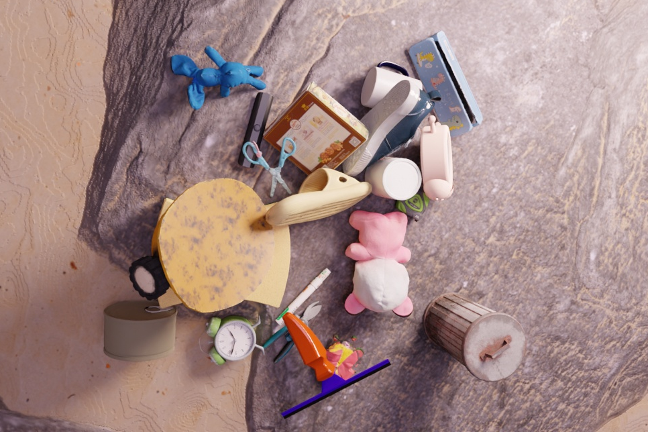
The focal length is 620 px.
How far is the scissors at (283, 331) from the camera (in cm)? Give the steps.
Edges: (317, 302), (272, 361)
True span parallel to the image plane: about 14.9 cm
Span in the image = sqrt((317 - 272)^2 + (361 - 302)^2) = 74 px
Depth = focal length * true span / span in the image = 620 * 14.9 / 74 = 124.8 cm
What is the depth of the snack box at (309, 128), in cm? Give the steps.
Edges: (344, 107), (291, 161)
True span parallel to the image plane: about 14.3 cm
Span in the image = sqrt((344 - 291)^2 + (161 - 107)^2) = 76 px
Depth = focal length * true span / span in the image = 620 * 14.3 / 76 = 116.7 cm
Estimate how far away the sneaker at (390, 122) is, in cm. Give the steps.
Edges: (423, 90), (345, 173)
True span parallel to the image plane: about 22.0 cm
Span in the image = sqrt((423 - 345)^2 + (173 - 90)^2) = 114 px
Depth = focal length * true span / span in the image = 620 * 22.0 / 114 = 119.6 cm
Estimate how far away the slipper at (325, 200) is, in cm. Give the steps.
Edges: (266, 222), (354, 178)
True span parallel to the image plane: about 18.4 cm
Span in the image = sqrt((354 - 266)^2 + (222 - 178)^2) = 98 px
Depth = focal length * true span / span in the image = 620 * 18.4 / 98 = 116.4 cm
